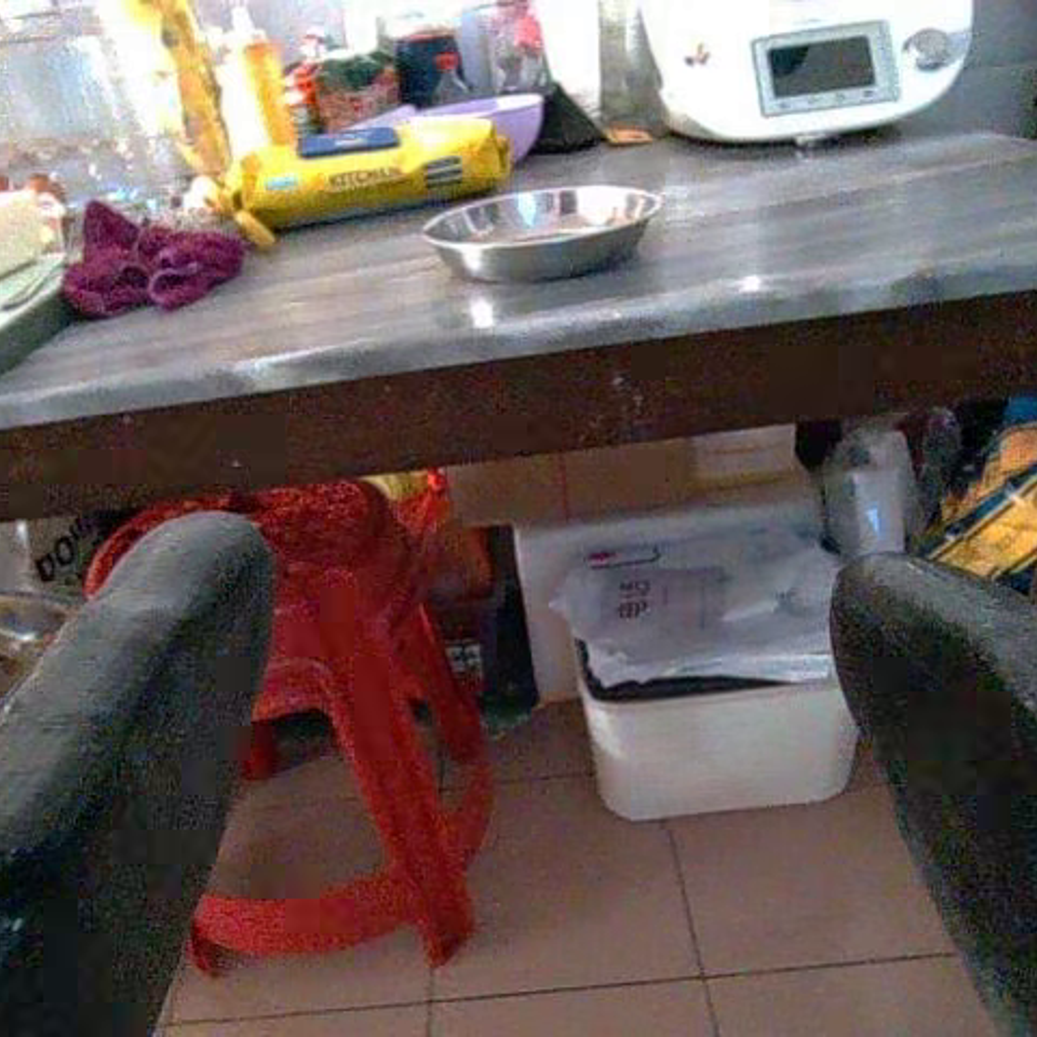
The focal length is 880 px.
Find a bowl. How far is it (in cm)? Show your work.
Location: (558, 247)
Edge pixels: (436, 248), (649, 222)
Size in the image = √((649 - 436)² + (248 - 222)²) = 215 px
Actual size ≈ 12.7 cm
Depth = focal length · actual size / size in the image = 880 · 12.7 / 215 = 52.0 cm
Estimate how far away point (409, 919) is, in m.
0.886
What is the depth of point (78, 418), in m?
0.481
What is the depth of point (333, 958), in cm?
92.3
